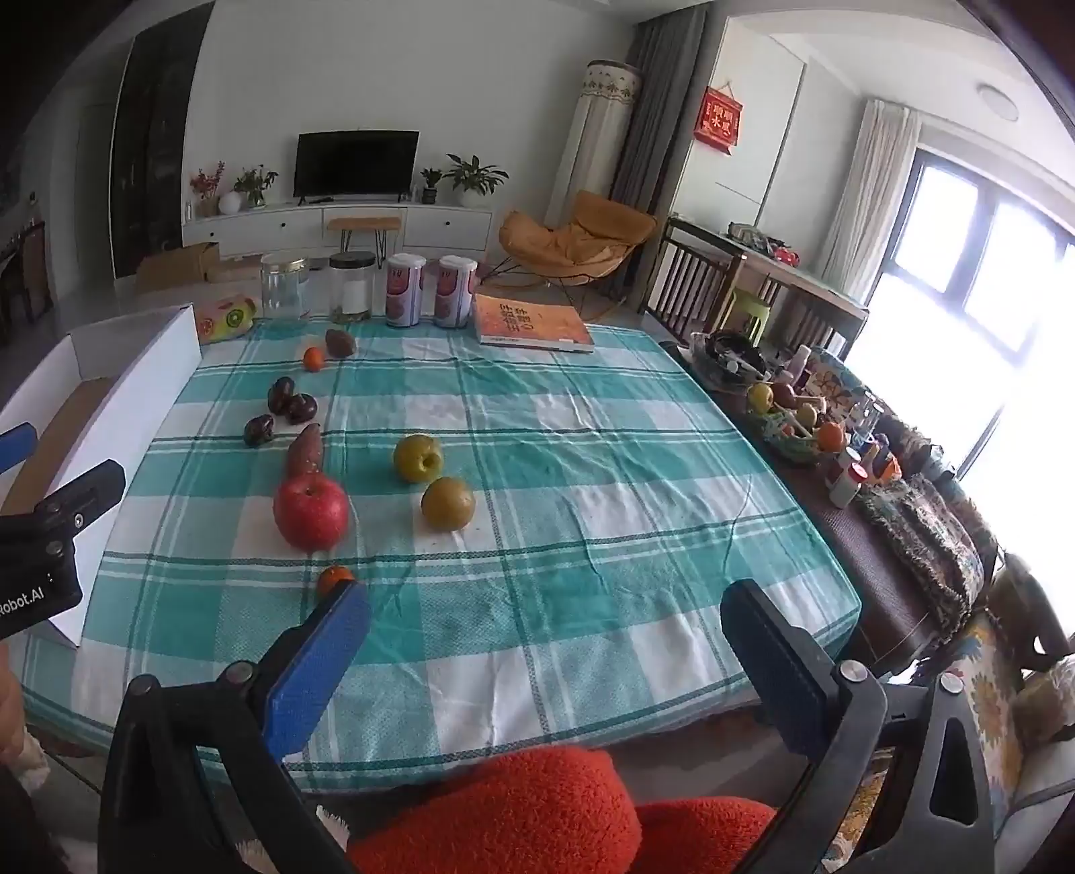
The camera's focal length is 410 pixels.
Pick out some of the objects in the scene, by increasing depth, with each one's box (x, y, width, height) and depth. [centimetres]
red apple: [273, 473, 76, 80], 27.5 cm
brown round pear: [421, 477, 55, 55], 33.0 cm
green round fruit: [393, 434, 50, 49], 36.2 cm
small orange tomato: [302, 346, 24, 26], 48.8 cm
clear glass jar: [261, 253, 47, 66], 52.4 cm
clear glass jar: [329, 251, 47, 72], 57.7 cm
cylindrical snack can: [386, 253, 40, 74], 58.2 cm
cylindrical snack can: [434, 255, 44, 73], 62.3 cm
orange book: [474, 295, 119, 57], 64.3 cm
black television: [294, 130, 125, 68], 203.6 cm

